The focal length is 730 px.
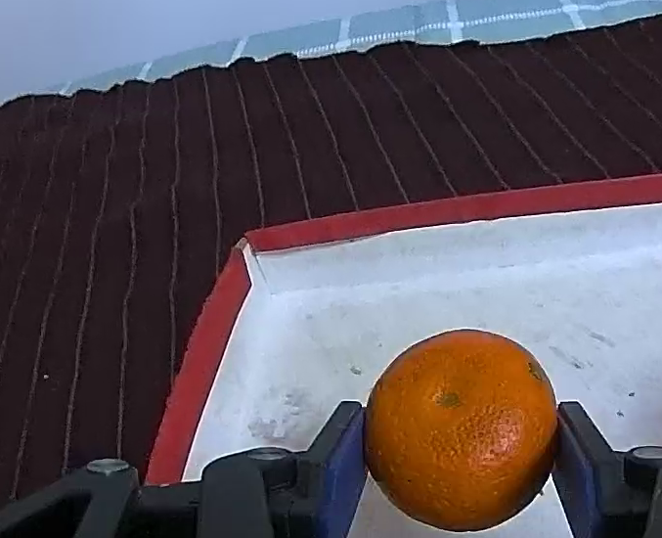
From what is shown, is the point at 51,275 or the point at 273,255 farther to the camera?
the point at 51,275

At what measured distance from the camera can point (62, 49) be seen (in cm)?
94.9

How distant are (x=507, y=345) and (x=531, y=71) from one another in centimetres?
34.2

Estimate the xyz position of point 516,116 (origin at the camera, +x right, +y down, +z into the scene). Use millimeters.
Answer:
(105, -87, 403)

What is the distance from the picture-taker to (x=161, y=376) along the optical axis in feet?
1.016

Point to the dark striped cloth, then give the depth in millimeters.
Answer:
(74, 218), 434 millimeters

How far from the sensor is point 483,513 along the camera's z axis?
0.125 metres

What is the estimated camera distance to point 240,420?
0.899 ft

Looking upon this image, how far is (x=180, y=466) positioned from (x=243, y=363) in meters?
0.064

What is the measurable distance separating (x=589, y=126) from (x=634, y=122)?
26mm

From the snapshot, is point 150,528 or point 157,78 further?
point 157,78

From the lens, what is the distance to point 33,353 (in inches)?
13.53

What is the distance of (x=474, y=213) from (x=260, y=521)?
0.735 feet

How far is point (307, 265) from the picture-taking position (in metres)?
0.311

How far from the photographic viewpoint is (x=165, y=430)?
0.786 feet

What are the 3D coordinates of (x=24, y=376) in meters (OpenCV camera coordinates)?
(-0.150, 0.052, 0.332)

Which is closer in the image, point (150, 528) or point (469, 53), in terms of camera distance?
point (150, 528)

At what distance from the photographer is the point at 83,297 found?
14.50 inches
